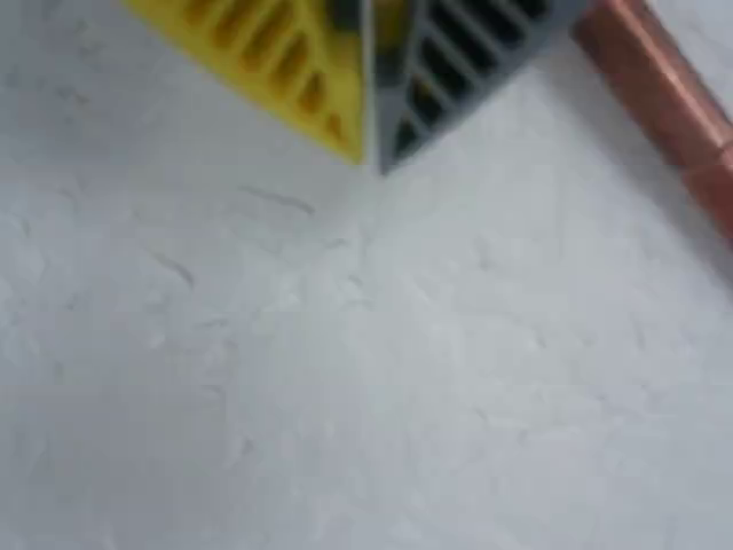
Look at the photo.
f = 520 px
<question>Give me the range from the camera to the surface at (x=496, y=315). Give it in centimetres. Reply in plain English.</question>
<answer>From the viewpoint of this photo, the surface at (x=496, y=315) is 13.9 cm away.</answer>
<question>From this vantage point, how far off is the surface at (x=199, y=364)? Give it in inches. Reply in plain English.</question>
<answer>The surface at (x=199, y=364) is at a depth of 5.2 in.</answer>
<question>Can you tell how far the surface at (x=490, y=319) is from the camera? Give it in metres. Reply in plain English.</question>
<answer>The surface at (x=490, y=319) lies at roughly 0.139 m from the camera.</answer>
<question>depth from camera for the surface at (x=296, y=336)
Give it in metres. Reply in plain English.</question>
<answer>The surface at (x=296, y=336) appears at a camera distance of 0.134 m.</answer>
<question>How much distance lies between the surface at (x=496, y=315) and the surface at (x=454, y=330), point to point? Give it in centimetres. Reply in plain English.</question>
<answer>Measured in 3D, the distance from the surface at (x=496, y=315) to the surface at (x=454, y=330) is 1.2 cm.</answer>
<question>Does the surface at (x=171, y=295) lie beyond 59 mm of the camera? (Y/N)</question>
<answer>Y.</answer>
